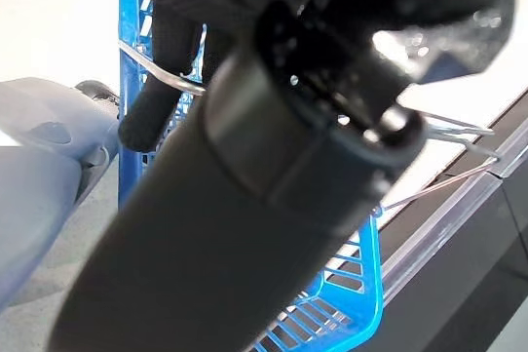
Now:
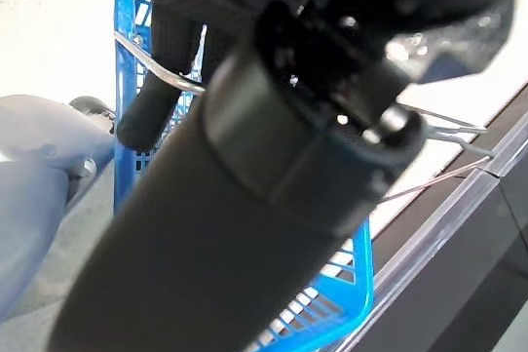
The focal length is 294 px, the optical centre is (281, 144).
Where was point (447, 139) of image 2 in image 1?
[449, 140]
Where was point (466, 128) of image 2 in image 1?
[468, 129]
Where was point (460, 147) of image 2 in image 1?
[462, 147]
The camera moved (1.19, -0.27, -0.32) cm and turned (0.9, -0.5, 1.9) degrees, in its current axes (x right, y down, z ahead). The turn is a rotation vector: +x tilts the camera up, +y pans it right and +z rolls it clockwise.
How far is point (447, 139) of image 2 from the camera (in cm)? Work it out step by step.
Match in image 1: (449, 140)
Lens distortion: small
Without the rotation = (449, 140) rotated by (-0.9, 0.5, -1.9) degrees = (452, 139)
Shift in x = 452 - 447 = 5 px, too small to triangulate
Depth by eye ~ 65.7 cm
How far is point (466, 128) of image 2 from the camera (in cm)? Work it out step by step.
Match in image 1: (468, 129)
Lens distortion: small
Without the rotation = (468, 129) rotated by (-0.9, 0.5, -1.9) degrees = (471, 127)
Shift in x = 471 - 466 = 5 px, too small to triangulate
Depth by eye ~ 68.0 cm
